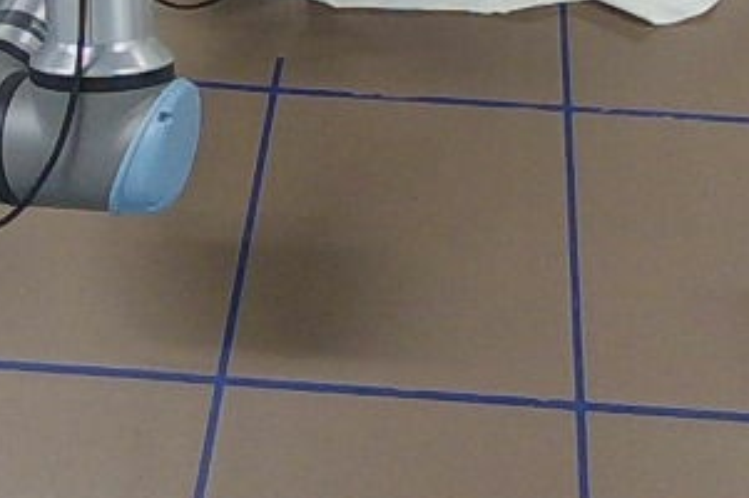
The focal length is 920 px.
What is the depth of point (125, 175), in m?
0.730
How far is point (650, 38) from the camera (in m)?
1.315
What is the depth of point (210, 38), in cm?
130.5
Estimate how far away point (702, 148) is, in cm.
120.7
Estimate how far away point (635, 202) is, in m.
1.158
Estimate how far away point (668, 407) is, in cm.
100.7
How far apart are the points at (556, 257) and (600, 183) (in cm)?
12.8
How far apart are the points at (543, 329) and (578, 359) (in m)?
0.051
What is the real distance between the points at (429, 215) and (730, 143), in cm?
41.3
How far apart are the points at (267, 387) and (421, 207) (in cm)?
28.8
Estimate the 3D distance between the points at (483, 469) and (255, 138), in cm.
50.7
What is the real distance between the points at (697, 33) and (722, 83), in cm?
9.1
